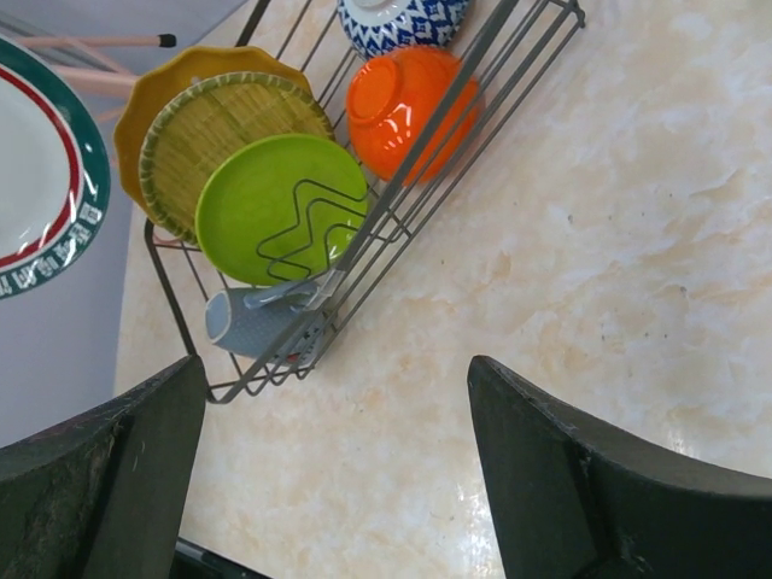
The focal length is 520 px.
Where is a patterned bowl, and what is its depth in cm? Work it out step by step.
Position in the image: (384, 24)
Opposite edges: (343, 29), (457, 29)
Size in pixels = 457 - 343 = 114 px
Real size ≈ 9.5 cm
Distance = focal length * real size / size in pixels = 520 * 9.5 / 114 = 43.3 cm
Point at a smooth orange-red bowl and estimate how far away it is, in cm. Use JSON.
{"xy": [398, 87], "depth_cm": 37.1}
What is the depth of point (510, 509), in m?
0.11
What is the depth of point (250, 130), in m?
0.46
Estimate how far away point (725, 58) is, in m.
0.30
